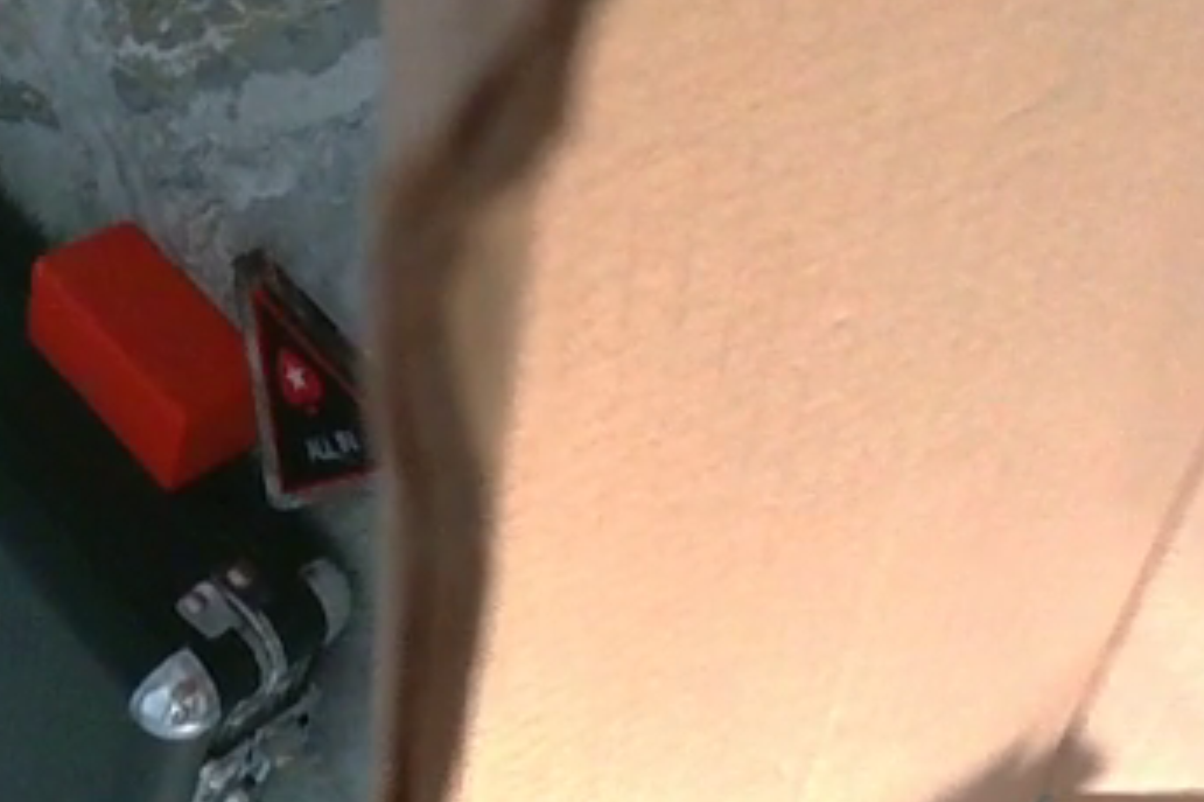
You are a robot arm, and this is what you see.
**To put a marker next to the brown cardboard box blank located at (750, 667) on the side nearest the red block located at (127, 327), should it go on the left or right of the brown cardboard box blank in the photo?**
left

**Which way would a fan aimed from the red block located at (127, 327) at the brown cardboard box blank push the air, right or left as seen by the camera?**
right

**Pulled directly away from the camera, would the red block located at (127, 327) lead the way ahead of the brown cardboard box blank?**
yes

